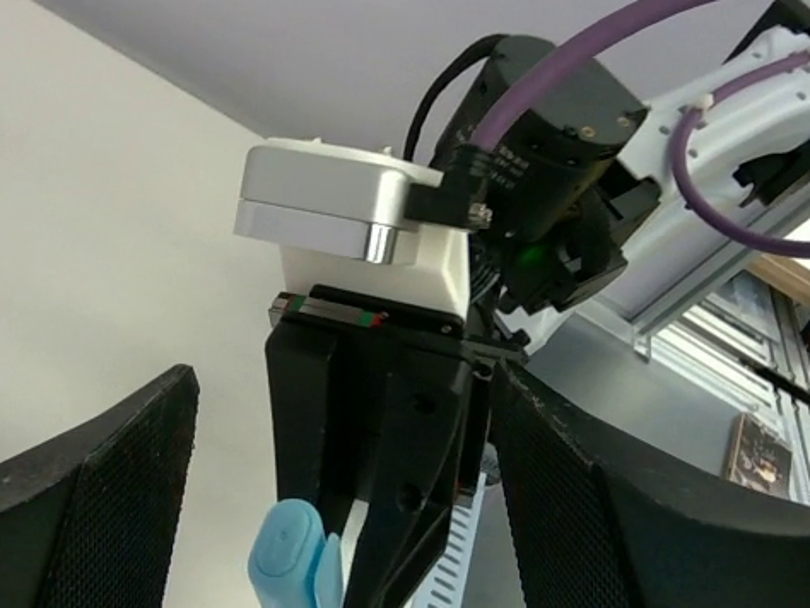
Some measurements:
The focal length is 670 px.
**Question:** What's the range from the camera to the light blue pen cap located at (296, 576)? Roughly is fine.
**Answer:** about 15 centimetres

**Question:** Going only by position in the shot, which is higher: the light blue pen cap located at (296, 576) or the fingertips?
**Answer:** the fingertips

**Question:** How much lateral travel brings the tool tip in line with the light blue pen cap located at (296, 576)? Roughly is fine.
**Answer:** 1 centimetre left

